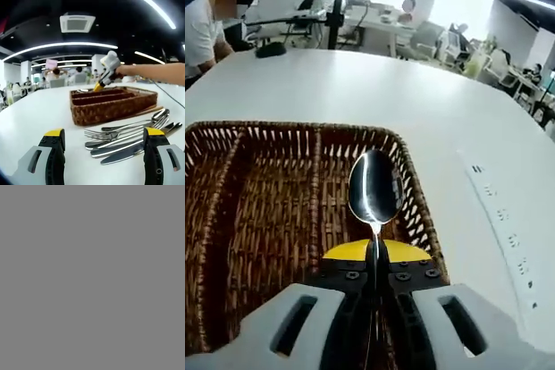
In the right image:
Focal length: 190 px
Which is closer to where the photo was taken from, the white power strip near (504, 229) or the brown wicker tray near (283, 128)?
the brown wicker tray
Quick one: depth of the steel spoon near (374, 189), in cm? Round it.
around 13 centimetres
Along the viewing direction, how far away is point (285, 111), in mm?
around 255 millimetres
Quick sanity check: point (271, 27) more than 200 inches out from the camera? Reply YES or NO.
NO
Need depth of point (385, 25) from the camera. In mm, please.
around 1464 millimetres
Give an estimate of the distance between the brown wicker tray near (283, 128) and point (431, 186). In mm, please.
around 180 millimetres
